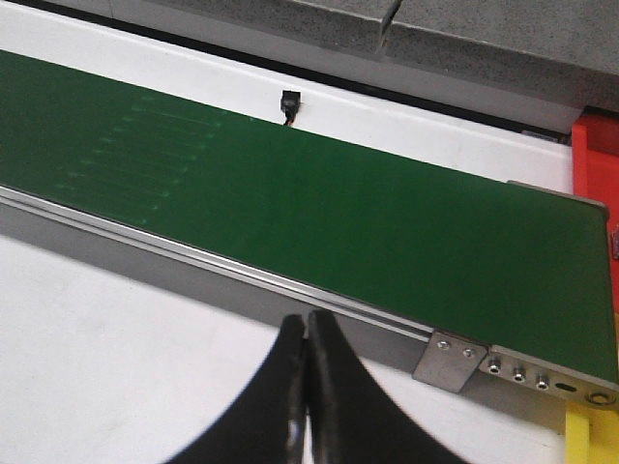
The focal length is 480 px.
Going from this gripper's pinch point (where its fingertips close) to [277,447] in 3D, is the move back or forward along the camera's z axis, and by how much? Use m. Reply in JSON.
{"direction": "back", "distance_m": 0.053}

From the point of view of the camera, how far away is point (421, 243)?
0.34 meters

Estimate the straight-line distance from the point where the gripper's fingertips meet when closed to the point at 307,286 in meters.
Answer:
0.20

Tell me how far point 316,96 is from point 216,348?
0.33 meters

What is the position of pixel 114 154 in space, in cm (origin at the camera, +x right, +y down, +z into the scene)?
(-15.3, -5.3, 38.2)

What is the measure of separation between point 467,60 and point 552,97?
9.4 centimetres

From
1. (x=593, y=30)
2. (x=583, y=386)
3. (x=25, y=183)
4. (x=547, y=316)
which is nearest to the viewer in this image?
(x=583, y=386)

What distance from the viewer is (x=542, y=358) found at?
285 millimetres

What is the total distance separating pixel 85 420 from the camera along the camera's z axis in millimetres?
316

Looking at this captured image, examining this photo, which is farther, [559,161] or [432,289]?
[559,161]

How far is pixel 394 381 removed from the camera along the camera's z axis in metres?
0.34

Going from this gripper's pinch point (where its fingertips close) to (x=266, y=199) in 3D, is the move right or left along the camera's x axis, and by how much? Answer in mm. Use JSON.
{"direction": "left", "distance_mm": 33}

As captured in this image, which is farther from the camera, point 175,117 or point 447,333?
point 175,117

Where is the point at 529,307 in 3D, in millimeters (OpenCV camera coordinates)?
(143, 56, 308)

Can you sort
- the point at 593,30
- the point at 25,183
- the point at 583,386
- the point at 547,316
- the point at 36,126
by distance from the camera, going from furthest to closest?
the point at 593,30, the point at 36,126, the point at 25,183, the point at 547,316, the point at 583,386

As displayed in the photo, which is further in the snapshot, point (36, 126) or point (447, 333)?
point (36, 126)

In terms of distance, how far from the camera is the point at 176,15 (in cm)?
59.3

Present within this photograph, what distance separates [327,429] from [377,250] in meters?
0.27

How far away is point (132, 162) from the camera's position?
1.236ft

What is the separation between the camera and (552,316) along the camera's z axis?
305mm

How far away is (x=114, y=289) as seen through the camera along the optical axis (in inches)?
15.00

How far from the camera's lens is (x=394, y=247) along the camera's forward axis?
33.4 centimetres

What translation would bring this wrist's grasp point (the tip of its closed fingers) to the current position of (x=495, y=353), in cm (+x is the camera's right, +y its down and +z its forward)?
(11.0, 4.7, 17.1)

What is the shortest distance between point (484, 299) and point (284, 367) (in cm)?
25.5

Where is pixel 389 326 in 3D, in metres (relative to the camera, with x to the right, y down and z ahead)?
(0.053, 0.068, 0.308)

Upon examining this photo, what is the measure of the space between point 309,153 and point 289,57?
9.17 inches

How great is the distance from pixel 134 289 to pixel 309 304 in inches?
5.97
